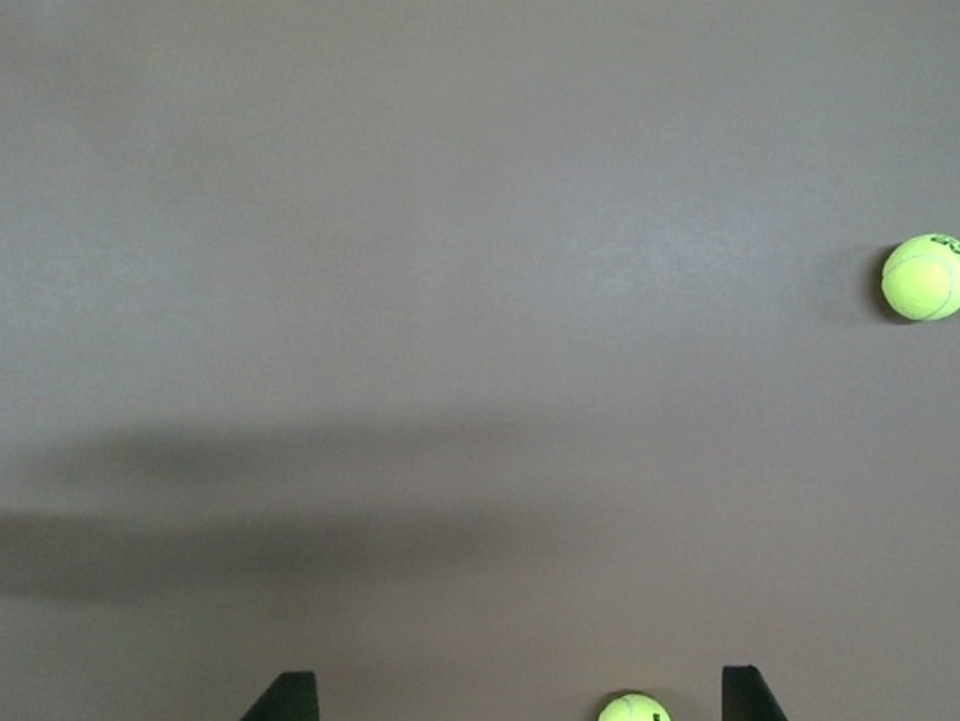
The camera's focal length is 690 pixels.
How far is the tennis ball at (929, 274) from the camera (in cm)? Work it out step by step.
Actual size: about 6.5 cm
Edges: (929, 235), (929, 320)
Apparent size = 320 - 235 = 85 px
Distance from the camera = focal length * actual size / apparent size = 690 * 6.5 / 85 = 52.8 cm
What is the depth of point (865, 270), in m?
0.567
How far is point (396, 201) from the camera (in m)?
0.558
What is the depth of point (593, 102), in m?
0.546
